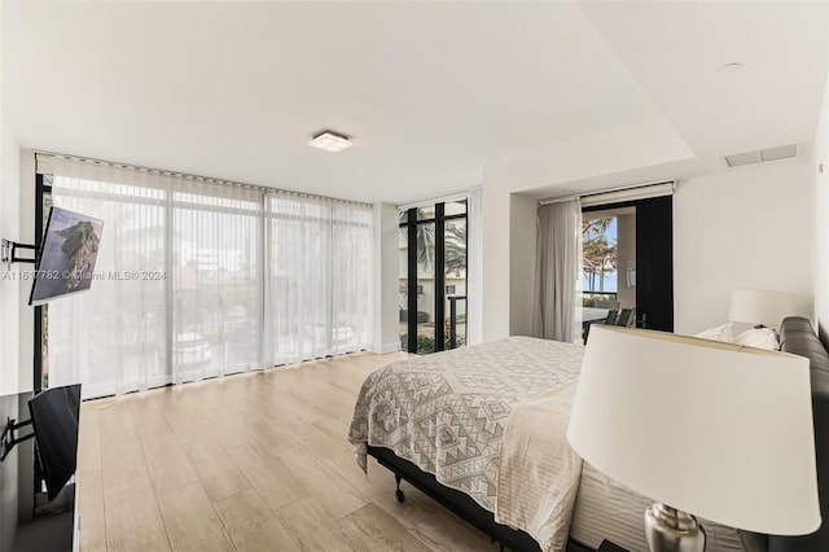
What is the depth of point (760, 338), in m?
2.00
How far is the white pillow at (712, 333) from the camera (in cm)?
238.5
